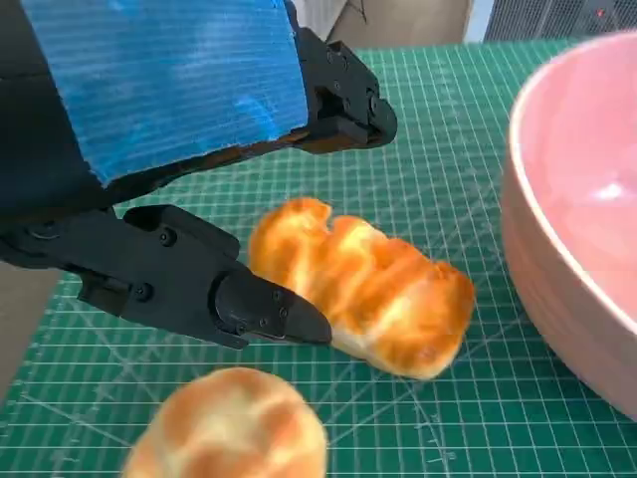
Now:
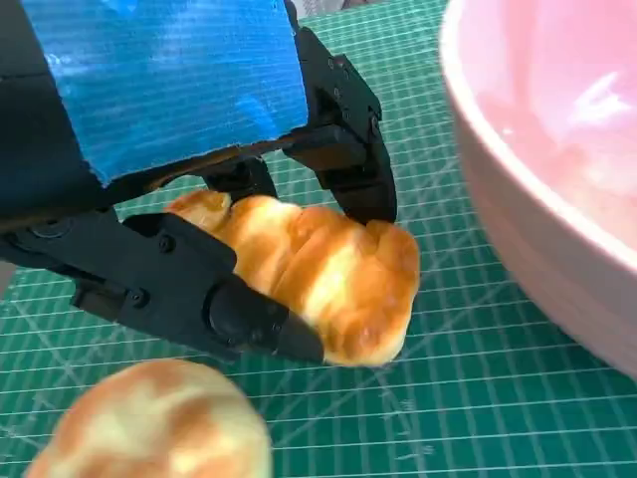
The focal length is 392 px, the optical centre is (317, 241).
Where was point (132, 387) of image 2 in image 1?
[229, 392]
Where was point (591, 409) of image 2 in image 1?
[580, 431]
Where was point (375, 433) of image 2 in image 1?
[409, 440]
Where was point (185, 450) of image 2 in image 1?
[282, 447]
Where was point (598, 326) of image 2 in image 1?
[611, 374]
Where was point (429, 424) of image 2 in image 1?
[453, 435]
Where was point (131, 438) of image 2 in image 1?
[235, 434]
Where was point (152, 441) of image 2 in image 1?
[253, 438]
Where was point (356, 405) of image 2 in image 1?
[394, 416]
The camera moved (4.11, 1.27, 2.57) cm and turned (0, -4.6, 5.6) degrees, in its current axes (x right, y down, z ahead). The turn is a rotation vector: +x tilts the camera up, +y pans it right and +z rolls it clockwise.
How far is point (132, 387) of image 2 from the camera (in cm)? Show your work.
Match in image 1: (229, 392)
Lens distortion: small
Corrected for the turn = (229, 392) rotated by (0, 4.6, -5.6) degrees = (276, 396)
Parallax in x = 276 - 132 = 144 px
Pixels from centre = 276 - 317 = -41 px
Depth = (focal length × move right - pixels from centre × move ahead) / parallax = (392 × 4.11 - (-41) × 2.57) / 144 = (1611.12 - (-105.37)) / 144 = 1716.49 / 144 = 11.9 cm
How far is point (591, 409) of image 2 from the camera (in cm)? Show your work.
Match in image 1: (580, 431)
Lens distortion: small
Corrected for the turn = (580, 431) rotated by (0, 4.6, -5.6) degrees = (647, 413)
Parallax in x = 647 - 591 = 56 px
Pixels from centre = 647 - 317 = 330 px
Depth = (focal length × move right - pixels from centre × move ahead) / parallax = (392 × 4.11 - 330 × 2.57) / 56 = (1611.12 - 848.1) / 56 = 763.02 / 56 = 13.6 cm
